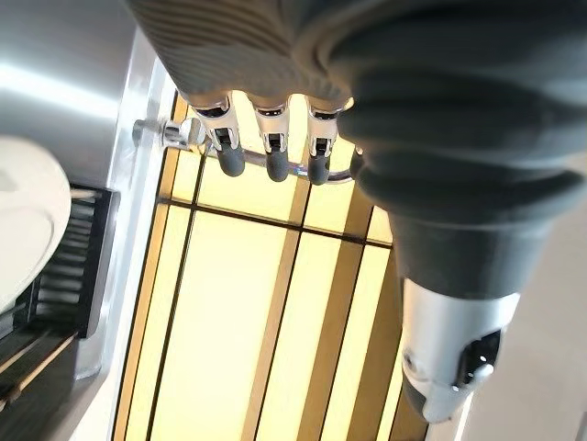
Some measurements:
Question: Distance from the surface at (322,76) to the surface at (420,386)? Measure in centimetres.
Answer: 8.0 centimetres.

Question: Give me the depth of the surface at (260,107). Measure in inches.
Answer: 5.2 inches.

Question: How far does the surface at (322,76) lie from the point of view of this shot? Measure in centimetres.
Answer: 6.6 centimetres.

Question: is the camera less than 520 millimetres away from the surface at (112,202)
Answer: Yes.

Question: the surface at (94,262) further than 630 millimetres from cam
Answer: No.

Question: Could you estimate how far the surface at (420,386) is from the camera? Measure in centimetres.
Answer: 7.4 centimetres.

